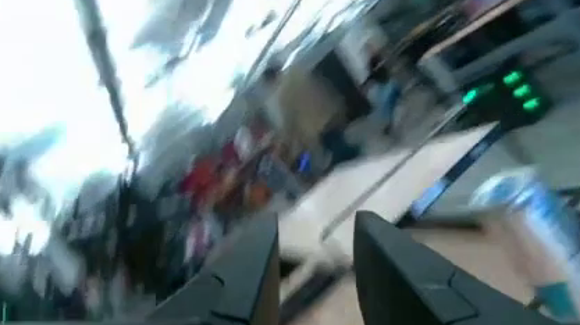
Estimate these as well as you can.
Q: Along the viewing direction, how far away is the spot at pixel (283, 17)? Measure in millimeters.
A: Looking through the camera, the spot at pixel (283, 17) is about 4013 mm away.
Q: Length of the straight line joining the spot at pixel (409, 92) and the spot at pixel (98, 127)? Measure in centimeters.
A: The straight-line distance between the spot at pixel (409, 92) and the spot at pixel (98, 127) is 282.0 cm.
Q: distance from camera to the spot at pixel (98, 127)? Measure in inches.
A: In camera coordinates, the spot at pixel (98, 127) has a depth of 148.1 in.
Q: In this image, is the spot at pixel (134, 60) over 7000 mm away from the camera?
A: No
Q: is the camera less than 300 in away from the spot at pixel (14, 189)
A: Yes
